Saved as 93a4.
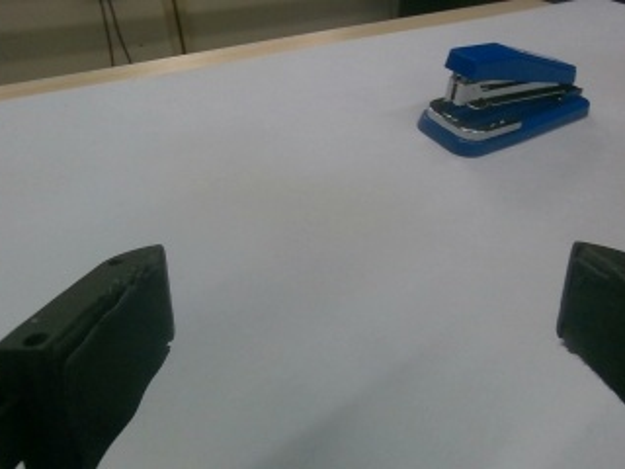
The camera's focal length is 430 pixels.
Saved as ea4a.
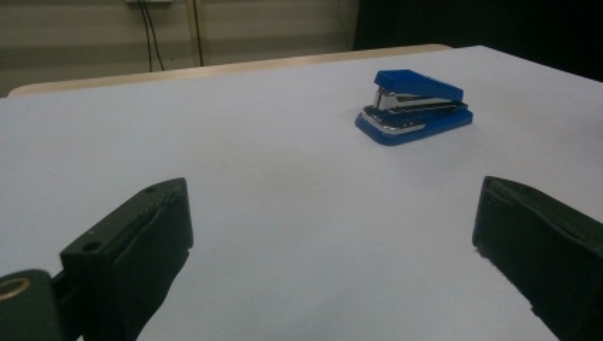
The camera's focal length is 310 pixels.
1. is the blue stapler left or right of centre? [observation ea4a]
Right
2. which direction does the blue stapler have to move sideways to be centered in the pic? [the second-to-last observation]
Left
